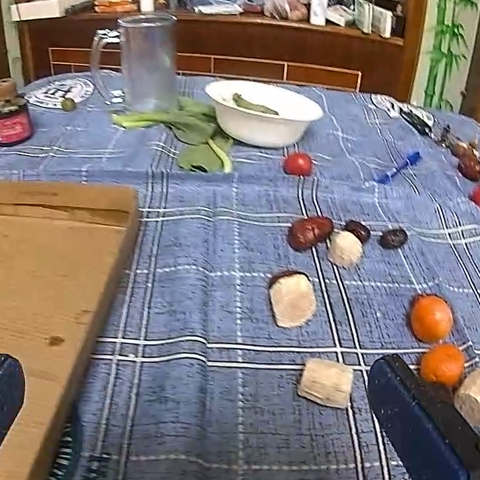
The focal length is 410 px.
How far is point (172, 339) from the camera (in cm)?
27.0
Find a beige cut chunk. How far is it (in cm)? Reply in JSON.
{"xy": [325, 381], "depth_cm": 22.0}
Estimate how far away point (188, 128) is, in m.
0.521
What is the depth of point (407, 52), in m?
0.887
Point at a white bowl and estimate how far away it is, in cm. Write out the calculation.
Position in the image: (252, 126)
Edge pixels: (214, 108), (312, 122)
Span in pixels = √((312 - 214)² + (122 - 108)²) = 99 px
Real span ≈ 11.9 cm
Distance from the camera = focal length × real span / span in pixels = 410 × 11.9 / 99 = 49.3 cm
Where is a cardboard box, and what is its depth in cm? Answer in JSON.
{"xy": [1, 267], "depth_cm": 32.1}
